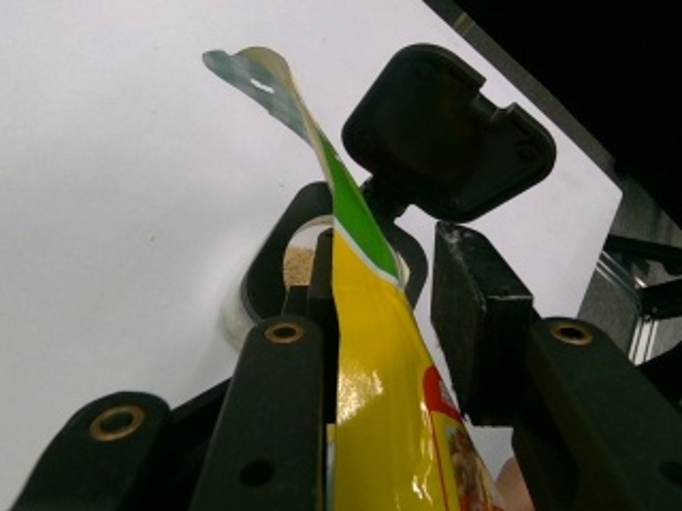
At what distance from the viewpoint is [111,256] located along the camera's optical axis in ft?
0.812

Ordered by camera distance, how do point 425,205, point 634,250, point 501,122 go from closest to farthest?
1. point 501,122
2. point 425,205
3. point 634,250

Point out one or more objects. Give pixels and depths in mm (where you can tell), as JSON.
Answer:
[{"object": "yellow pouch", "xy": [384, 424], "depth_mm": 72}, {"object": "jar", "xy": [299, 273]}]

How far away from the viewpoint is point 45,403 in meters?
0.218

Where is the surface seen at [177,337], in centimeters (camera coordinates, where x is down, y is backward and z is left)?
(4.4, -24.8, 8.7)

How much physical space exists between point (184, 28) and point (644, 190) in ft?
4.880

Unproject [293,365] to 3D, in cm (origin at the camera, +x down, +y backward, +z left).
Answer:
(1.6, -6.8, 0.7)

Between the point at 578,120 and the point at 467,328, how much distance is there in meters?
1.245

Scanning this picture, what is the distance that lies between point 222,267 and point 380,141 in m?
0.126

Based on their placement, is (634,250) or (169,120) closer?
(169,120)

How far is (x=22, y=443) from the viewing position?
0.210m

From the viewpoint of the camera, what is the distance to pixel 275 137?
0.307 metres

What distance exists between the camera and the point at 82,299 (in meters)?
0.236

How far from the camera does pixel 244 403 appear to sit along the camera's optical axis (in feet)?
0.199

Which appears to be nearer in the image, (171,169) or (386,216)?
(386,216)

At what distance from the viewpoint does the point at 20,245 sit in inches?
9.17

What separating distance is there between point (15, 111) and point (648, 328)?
156.0 centimetres

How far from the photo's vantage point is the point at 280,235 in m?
0.201
